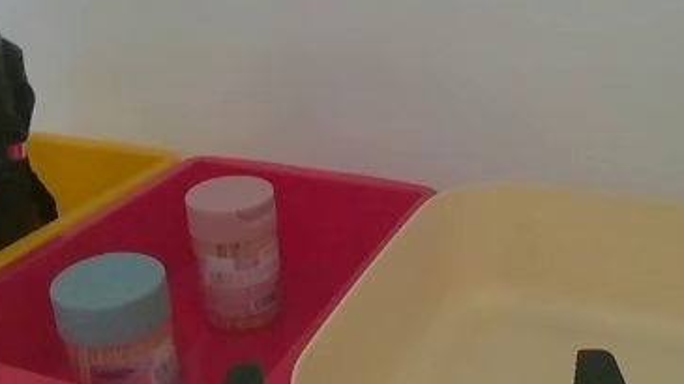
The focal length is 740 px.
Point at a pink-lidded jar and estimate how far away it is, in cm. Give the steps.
Location: (231, 208)
Endpoints: (227, 176), (244, 329)
Apparent span = sqrt((244 - 227)^2 + (329 - 176)^2) = 154 px
True span: about 8.9 cm
Depth = focal length * true span / apparent span = 740 * 8.9 / 154 = 42.8 cm
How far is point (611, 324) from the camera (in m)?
0.436
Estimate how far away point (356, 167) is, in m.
0.545
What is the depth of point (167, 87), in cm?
57.4
